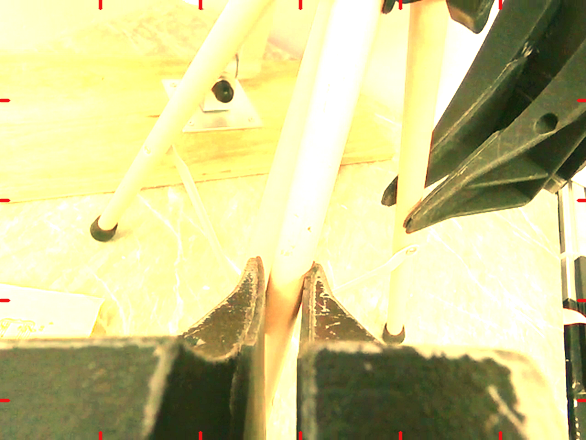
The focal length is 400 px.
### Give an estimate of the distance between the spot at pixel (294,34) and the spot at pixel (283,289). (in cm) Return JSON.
{"result_cm": 65.9}

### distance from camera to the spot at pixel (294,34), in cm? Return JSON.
{"result_cm": 67.7}

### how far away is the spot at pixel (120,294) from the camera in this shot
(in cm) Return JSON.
{"result_cm": 32.3}

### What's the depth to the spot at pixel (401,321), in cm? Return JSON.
{"result_cm": 30.5}

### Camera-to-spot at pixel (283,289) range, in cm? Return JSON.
{"result_cm": 11.0}

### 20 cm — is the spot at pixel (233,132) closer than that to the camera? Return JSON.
{"result": false}

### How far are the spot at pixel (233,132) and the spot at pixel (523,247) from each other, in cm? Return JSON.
{"result_cm": 39.2}

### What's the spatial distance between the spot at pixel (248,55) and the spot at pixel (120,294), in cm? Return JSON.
{"result_cm": 28.6}

